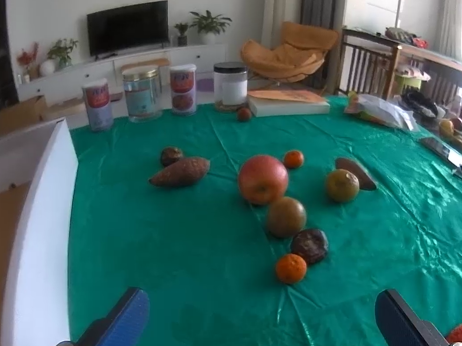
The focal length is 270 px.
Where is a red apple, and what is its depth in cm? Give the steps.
Position in the image: (262, 179)
Edge pixels: (237, 179), (288, 179)
Apparent size = 288 − 237 = 51 px
Real size ≈ 6.6 cm
Distance from the camera = focal length × real size ÷ apparent size = 270 × 6.6 ÷ 51 = 34.9 cm
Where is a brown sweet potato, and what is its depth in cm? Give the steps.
Position in the image: (183, 173)
Edge pixels: (159, 186), (208, 160)
Apparent size = √((208 − 159)² + (186 − 160)²) = 55 px
Real size ≈ 8.3 cm
Distance from the camera = focal length × real size ÷ apparent size = 270 × 8.3 ÷ 55 = 40.7 cm
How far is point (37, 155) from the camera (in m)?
0.363
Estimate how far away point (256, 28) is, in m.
2.617
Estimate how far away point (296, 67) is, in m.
1.847
